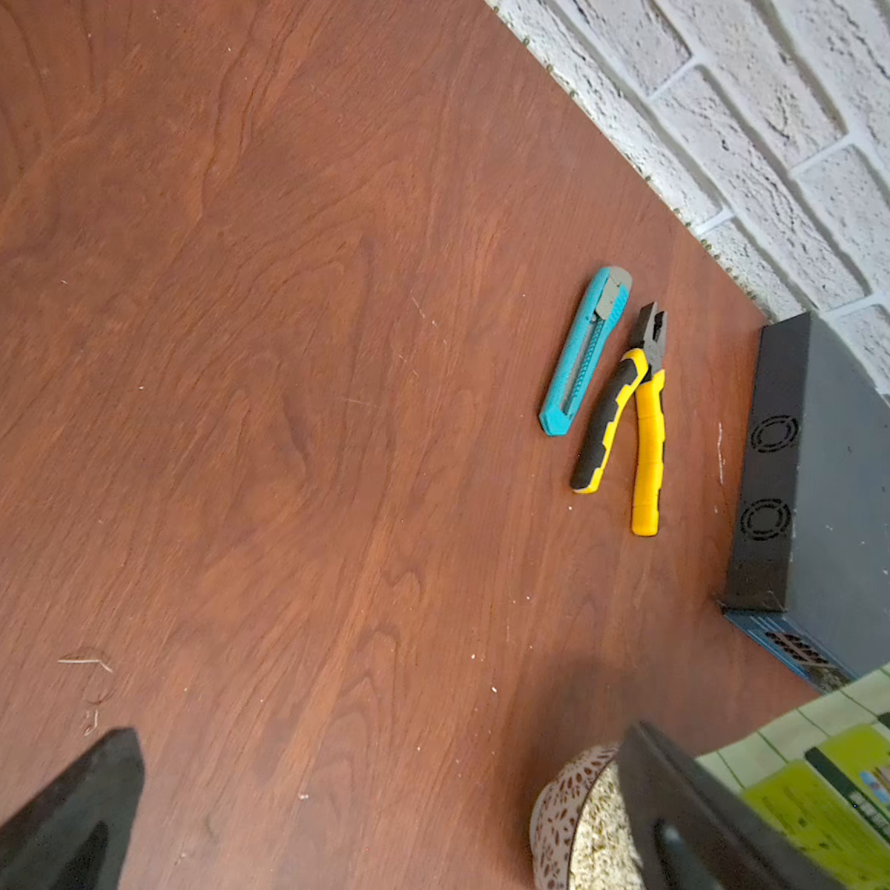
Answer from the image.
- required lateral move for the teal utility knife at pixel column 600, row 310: Right
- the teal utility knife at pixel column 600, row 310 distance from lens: 37.0 centimetres
